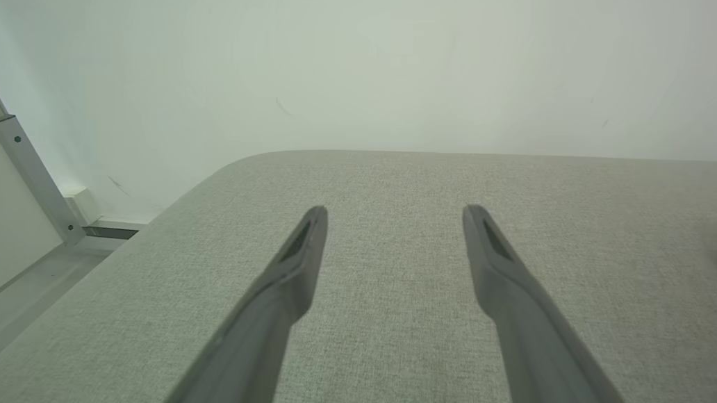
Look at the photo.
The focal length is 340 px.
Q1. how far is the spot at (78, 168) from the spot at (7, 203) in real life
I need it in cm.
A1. Around 16.0 centimetres.

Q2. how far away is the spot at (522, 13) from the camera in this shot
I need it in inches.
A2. It's about 19.8 inches away.

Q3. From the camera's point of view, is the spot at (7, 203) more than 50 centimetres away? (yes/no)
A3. Yes.

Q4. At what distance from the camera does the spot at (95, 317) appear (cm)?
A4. Its depth is about 28.0 centimetres.

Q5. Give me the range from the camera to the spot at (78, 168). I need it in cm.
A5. Around 89.7 centimetres.

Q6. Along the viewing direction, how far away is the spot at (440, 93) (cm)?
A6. The depth is 59.1 centimetres.

